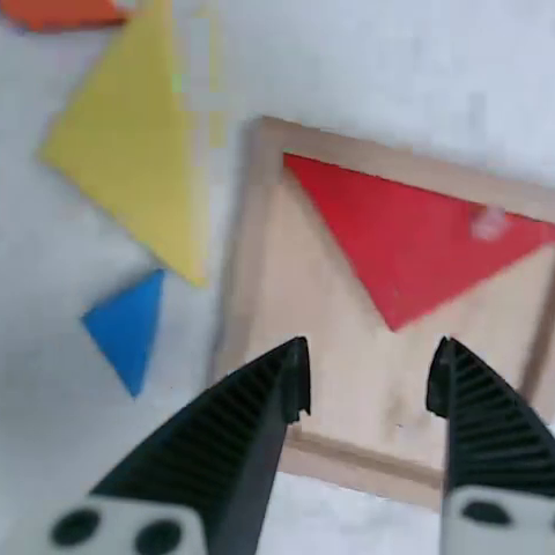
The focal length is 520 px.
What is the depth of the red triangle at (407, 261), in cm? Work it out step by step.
Physical size ≈ 4.7 cm
Endpoints: (389, 327), (427, 190)
Size in pixels = √((427 − 389)² + (327 − 190)²) = 142 px
Distance from the camera = focal length × physical size / size in pixels = 520 × 4.7 / 142 = 17.2 cm
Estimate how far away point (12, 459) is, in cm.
19.5
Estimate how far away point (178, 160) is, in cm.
16.8
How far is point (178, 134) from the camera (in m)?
0.17
